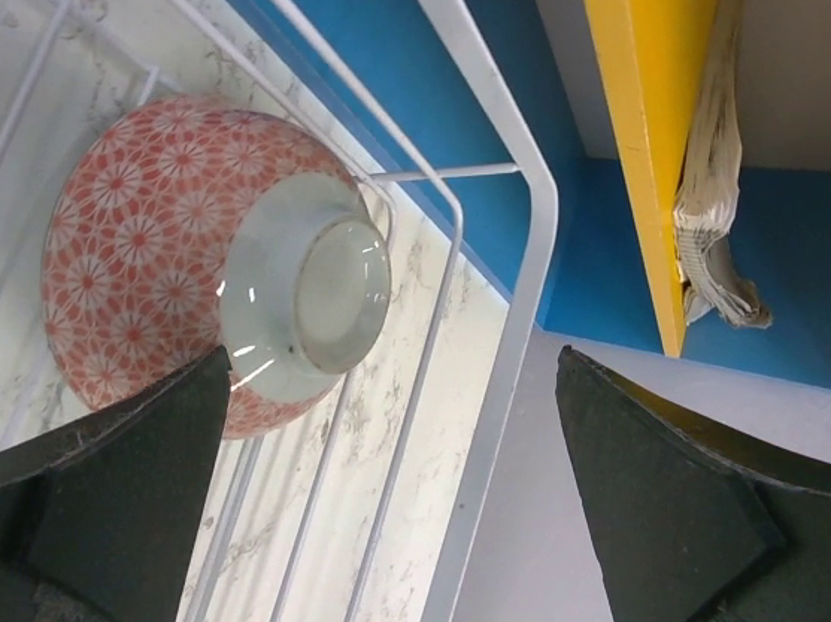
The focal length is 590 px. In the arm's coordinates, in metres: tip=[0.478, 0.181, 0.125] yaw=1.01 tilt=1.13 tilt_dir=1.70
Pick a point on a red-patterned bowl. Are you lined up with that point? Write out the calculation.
Red-patterned bowl: at (132, 236)
Spot straight below the gripper: (308, 343)
Error right in the image ≈ -0.027 m
Error up in the image ≈ 0.032 m
Image right, in the arm's axes = (cos(yaw), sin(yaw)) = (cos(1.01), sin(1.01)) = (0.532, 0.847)
Image up, in the arm's axes = (-sin(yaw), cos(yaw)) = (-0.847, 0.532)
Move = error right × image right + error up × image up = -0.027 × (0.532, 0.847) + 0.032 × (-0.847, 0.532) = (-0.041, -0.006) m
Target = tip + move = (0.478, 0.181) + (-0.041, -0.006) = (0.437, 0.175) m
Distance to move = √((-0.041)² + (-0.006)²) = 0.041 m
Lined up (within 0.02 m)? 0.041 ≥ 0.02, so no
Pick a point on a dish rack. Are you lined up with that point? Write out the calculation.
Dish rack: at (519, 294)
Spot straight below the gripper: (308, 343)
Error right in the image ≈ 0.090 m
Error up in the image ≈ -0.004 m
Image right, in the arm's axes = (cos(yaw), sin(yaw)) = (cos(1.01), sin(1.01)) = (0.532, 0.847)
Image up, in the arm's axes = (-sin(yaw), cos(yaw)) = (-0.847, 0.532)
Move = error right × image right + error up × image up = 0.090 × (0.532, 0.847) + (-0.004) × (-0.847, 0.532) = (0.051, 0.074) m
Target = tip + move = (0.478, 0.181) + (0.051, 0.074) = (0.529, 0.255) m
Distance to move = √(0.051² + 0.074²) = 0.090 m
Lined up (within 0.02 m)? 0.090 ≥ 0.02, so no
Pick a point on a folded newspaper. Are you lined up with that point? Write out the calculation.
Folded newspaper: at (713, 220)
Spot straight below the gripper: (308, 343)
Error right in the image ≈ 0.234 m
Error up in the image ≈ 0.010 m
Image right, in the arm's axes = (cos(yaw), sin(yaw)) = (cos(1.01), sin(1.01)) = (0.532, 0.847)
Image up, in the arm's axes = (-sin(yaw), cos(yaw)) = (-0.847, 0.532)
Move = error right × image right + error up × image up = 0.234 × (0.532, 0.847) + 0.010 × (-0.847, 0.532) = (0.116, 0.204) m
Target = tip + move = (0.478, 0.181) + (0.116, 0.204) = (0.594, 0.385) m
Distance to move = √(0.116² + 0.204²) = 0.235 m
Lined up (within 0.02 m)? 0.235 ≥ 0.02, so no
